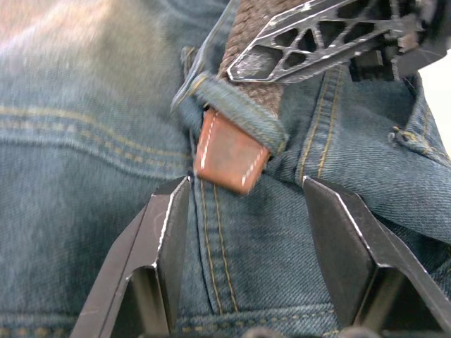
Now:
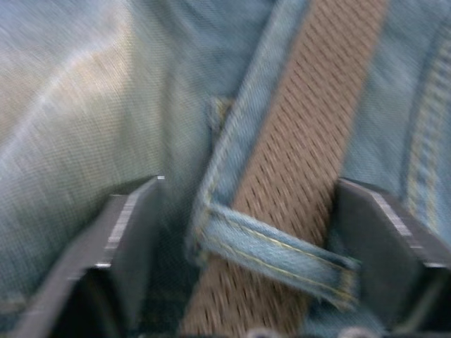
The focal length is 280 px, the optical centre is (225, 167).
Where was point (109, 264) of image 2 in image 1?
on the gripper
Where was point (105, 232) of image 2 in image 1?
on the gripper
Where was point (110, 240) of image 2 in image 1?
on the gripper
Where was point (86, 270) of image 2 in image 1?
on the gripper
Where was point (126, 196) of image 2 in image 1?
on the gripper
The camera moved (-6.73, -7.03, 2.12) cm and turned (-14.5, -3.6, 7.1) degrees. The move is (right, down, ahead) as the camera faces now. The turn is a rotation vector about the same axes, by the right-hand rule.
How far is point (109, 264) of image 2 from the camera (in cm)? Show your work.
Match in image 1: it moves with the camera, so can't triangulate
Estimated depth ≈ 6.2 cm
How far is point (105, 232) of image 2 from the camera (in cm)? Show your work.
Match in image 1: it moves with the camera, so can't triangulate
Estimated depth ≈ 6.9 cm
